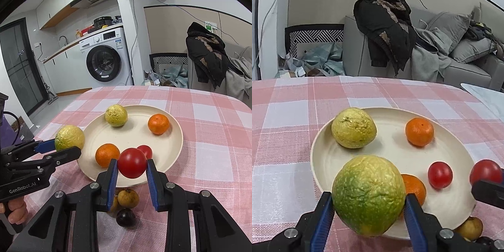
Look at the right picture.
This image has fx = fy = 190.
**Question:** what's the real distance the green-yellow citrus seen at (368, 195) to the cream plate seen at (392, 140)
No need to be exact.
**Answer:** 17cm

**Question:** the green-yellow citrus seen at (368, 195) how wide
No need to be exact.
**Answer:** 4cm

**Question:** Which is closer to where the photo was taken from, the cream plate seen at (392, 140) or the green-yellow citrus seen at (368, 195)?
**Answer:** the green-yellow citrus

